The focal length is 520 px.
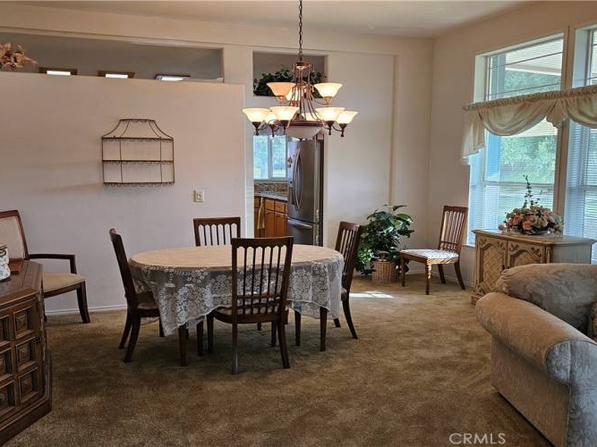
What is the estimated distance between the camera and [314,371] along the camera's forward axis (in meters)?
3.50

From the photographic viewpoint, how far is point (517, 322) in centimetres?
267

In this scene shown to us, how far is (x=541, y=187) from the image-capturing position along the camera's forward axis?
511cm

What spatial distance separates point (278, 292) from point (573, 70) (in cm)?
338

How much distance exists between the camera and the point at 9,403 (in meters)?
2.66

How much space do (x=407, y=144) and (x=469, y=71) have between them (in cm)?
113

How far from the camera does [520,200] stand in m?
5.40

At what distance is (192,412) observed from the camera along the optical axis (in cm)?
292

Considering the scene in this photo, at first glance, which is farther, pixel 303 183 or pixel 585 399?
pixel 303 183

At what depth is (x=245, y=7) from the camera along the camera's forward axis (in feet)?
16.6

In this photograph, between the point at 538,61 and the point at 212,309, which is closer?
the point at 212,309

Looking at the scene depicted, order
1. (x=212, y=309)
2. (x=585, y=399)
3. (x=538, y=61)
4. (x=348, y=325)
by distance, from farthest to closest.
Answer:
(x=538, y=61)
(x=348, y=325)
(x=212, y=309)
(x=585, y=399)

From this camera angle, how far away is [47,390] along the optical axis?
117 inches

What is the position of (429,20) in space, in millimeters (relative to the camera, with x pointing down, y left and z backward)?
(-2203, -1414, -5600)

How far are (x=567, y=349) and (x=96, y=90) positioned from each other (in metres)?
4.32

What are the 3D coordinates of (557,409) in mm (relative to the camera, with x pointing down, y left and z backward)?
(877, -1222, -2440)

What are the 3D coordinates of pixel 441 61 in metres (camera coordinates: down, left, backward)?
(-2.01, -1.77, -6.39)

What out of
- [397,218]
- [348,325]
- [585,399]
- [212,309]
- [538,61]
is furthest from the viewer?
[397,218]

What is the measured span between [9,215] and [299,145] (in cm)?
349

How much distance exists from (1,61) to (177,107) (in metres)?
1.53

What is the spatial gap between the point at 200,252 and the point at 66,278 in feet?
4.27

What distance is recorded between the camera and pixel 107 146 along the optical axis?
15.9 ft

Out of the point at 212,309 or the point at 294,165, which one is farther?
the point at 294,165
